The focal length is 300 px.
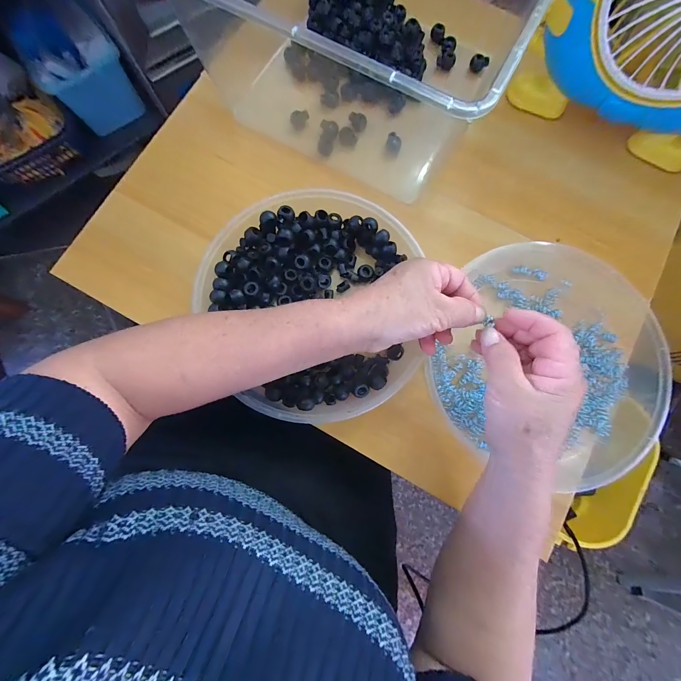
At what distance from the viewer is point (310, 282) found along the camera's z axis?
0.310 meters

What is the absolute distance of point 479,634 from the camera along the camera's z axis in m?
0.227

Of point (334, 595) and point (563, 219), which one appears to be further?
point (563, 219)

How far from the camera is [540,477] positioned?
0.213m

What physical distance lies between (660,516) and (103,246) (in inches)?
57.73

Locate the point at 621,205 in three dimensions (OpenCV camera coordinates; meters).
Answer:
(0.334, -0.160, 0.361)

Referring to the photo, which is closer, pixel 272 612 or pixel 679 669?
pixel 272 612

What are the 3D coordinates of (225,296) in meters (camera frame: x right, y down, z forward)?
(-0.115, -0.043, 0.302)

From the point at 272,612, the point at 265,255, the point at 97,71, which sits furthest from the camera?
the point at 97,71

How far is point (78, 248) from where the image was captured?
356 mm

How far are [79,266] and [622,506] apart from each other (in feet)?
2.689

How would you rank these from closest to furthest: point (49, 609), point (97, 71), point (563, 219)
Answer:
1. point (49, 609)
2. point (563, 219)
3. point (97, 71)

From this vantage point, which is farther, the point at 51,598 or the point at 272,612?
the point at 272,612

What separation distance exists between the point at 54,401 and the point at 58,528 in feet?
0.216

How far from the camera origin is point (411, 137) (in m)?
0.378

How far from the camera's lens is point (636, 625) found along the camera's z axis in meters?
0.819

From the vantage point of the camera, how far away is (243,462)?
0.424 metres

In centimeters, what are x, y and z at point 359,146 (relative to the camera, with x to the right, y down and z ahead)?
(2.4, -24.1, 37.9)

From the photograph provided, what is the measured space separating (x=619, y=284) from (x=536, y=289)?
0.075 metres

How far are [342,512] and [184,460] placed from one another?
9.04 inches

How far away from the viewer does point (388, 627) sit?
0.187 metres

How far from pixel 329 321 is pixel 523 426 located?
15.0 centimetres

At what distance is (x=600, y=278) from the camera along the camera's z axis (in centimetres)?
31.9
